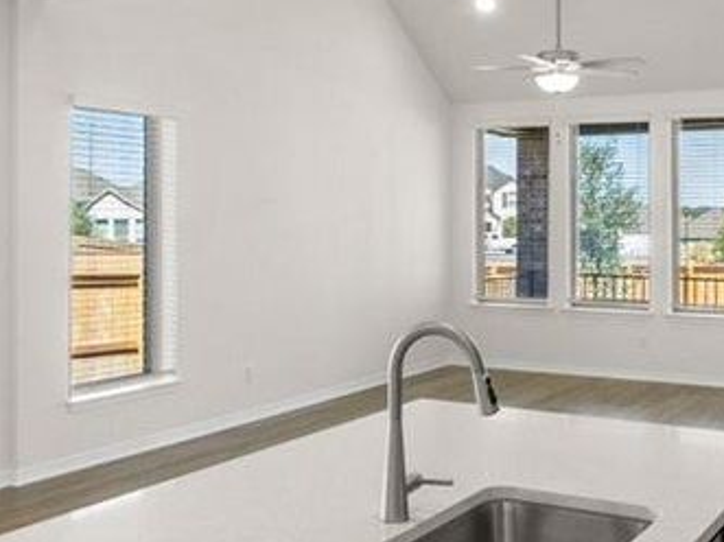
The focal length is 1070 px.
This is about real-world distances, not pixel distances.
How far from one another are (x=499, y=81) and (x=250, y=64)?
2.94 meters

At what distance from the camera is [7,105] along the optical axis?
18.4ft

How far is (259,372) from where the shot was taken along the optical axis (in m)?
7.58

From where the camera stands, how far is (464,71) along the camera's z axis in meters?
9.50

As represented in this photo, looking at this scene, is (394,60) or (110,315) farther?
(394,60)

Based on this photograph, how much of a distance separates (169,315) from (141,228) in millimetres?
583

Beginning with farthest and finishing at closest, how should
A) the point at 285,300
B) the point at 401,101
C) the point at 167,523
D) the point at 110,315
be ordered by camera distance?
the point at 401,101
the point at 285,300
the point at 110,315
the point at 167,523

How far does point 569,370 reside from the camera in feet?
31.7

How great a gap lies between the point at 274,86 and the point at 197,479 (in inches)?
223

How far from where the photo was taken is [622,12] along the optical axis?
8229 mm

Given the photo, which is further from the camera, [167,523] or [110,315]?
[110,315]

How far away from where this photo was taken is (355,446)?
257cm

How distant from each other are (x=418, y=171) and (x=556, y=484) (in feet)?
24.7

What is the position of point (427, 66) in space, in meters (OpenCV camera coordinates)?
(0.60, -1.87, 9.65)

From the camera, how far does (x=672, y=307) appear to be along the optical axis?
923 cm

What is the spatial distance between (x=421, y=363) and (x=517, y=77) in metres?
2.70

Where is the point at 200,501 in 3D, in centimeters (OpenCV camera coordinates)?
(-32, 45, 214)

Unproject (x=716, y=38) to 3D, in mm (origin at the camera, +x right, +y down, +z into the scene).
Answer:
(2733, -1807, 8194)

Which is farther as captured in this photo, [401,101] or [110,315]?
[401,101]

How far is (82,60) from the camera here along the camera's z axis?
6.01 metres

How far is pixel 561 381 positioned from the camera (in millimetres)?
9229

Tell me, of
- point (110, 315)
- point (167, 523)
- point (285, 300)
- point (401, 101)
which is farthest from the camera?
point (401, 101)

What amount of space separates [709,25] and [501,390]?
325cm
